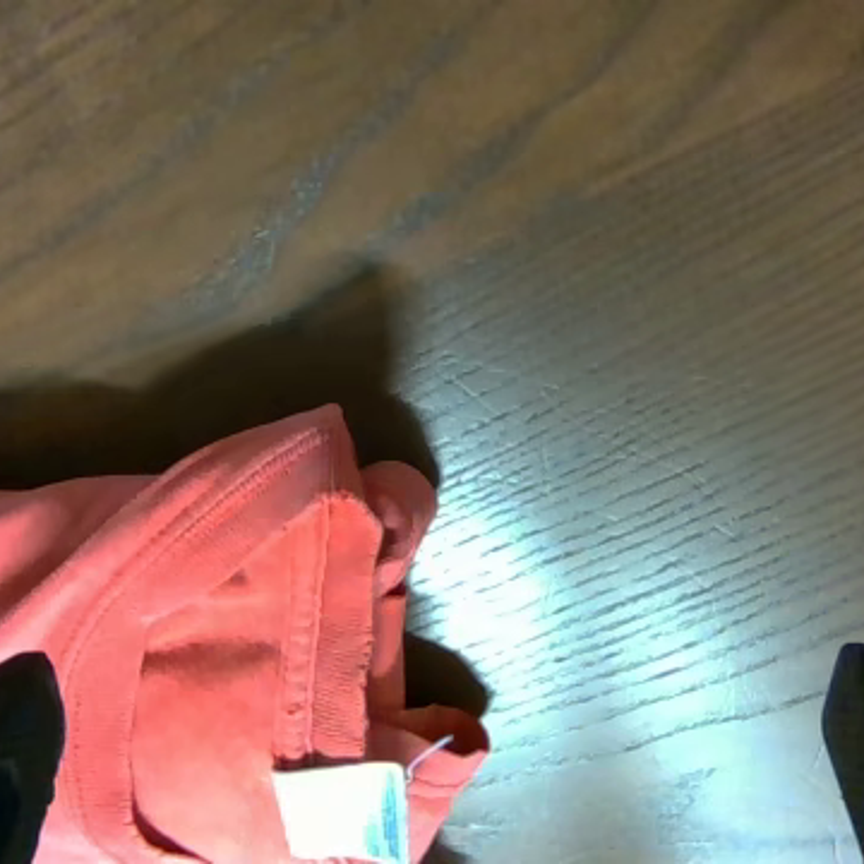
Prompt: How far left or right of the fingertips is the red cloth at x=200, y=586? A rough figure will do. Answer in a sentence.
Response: Measured left/right from the fingertips, the red cloth sits 6 cm left.

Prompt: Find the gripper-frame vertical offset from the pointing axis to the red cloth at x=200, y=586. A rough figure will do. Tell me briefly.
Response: Move 4 cm down.

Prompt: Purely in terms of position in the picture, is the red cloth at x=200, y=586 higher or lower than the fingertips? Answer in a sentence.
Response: In the picture, the red cloth at x=200, y=586 appears higher than the fingertips.

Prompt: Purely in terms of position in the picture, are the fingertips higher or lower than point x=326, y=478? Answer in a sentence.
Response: The fingertips are lower in the picture.

